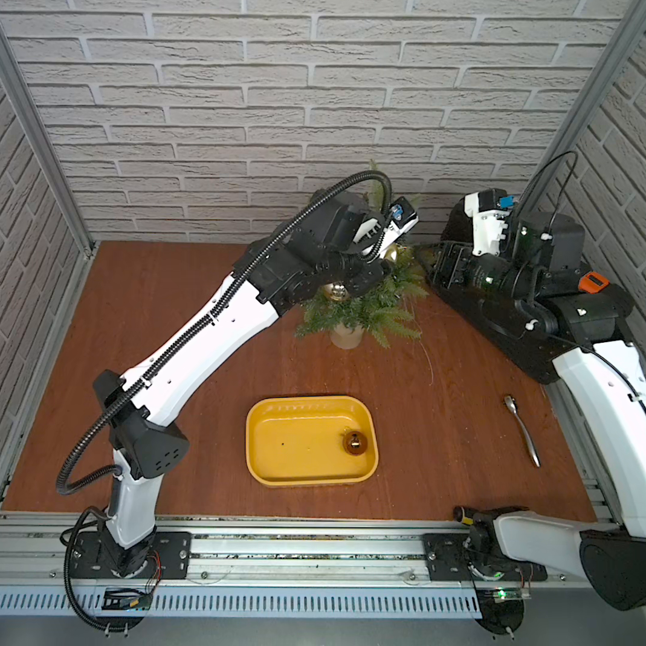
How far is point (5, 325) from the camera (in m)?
0.898
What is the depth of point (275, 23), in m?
0.829
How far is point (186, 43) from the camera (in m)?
0.857
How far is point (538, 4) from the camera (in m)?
0.801
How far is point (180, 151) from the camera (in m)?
1.049
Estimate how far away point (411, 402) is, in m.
0.942
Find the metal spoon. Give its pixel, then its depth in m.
(511, 402), 0.921 m
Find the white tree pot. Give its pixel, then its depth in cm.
(342, 339), 100.3 cm
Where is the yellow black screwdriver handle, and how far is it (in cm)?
(466, 515), 78.0 cm
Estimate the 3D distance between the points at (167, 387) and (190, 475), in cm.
46.6
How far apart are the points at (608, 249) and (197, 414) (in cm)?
90.5
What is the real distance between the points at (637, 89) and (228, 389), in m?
0.990
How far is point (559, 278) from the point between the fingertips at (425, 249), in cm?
22.3
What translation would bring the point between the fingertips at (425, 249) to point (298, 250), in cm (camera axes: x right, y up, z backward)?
-21.4, -1.7, 17.6
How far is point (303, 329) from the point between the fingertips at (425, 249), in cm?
32.7
